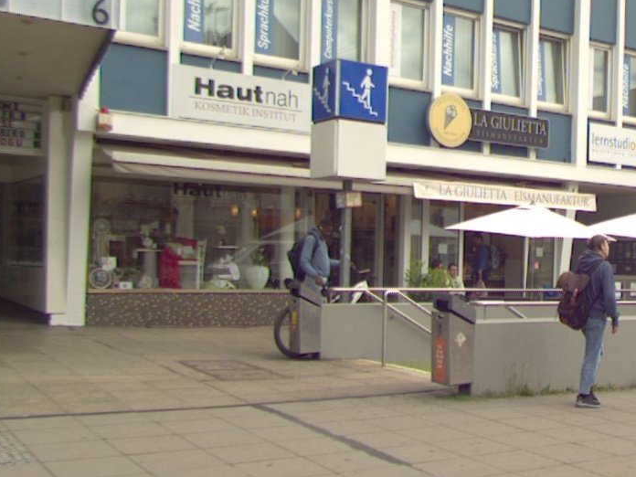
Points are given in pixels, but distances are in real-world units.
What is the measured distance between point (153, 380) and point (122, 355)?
1.76m

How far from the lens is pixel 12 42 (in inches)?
451

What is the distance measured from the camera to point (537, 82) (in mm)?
18409

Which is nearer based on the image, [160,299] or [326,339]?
[326,339]

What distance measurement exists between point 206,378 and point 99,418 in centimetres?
221

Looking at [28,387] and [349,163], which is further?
[349,163]

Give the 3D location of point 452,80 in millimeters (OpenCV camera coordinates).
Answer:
(2663, -2985, 17711)

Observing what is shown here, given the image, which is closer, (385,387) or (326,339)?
(385,387)

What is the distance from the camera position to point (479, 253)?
64.2 ft

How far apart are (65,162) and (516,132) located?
8.36m

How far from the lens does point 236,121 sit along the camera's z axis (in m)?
15.4

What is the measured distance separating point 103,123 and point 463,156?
667 centimetres

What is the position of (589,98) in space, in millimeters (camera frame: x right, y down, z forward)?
(5898, -2975, 19179)

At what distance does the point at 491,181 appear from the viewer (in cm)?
1695

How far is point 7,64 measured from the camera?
42.1ft

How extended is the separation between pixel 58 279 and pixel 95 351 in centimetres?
397

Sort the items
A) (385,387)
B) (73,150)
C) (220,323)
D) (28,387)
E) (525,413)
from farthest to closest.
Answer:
(220,323), (73,150), (385,387), (28,387), (525,413)

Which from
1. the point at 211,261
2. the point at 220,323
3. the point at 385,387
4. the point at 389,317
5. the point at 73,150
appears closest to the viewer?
the point at 385,387

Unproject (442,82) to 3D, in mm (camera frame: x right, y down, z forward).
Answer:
(2440, -2924, 17620)

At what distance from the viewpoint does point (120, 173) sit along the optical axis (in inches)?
637

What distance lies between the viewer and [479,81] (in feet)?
59.0

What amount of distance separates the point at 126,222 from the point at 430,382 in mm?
11826

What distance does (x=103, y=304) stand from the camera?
49.5 ft
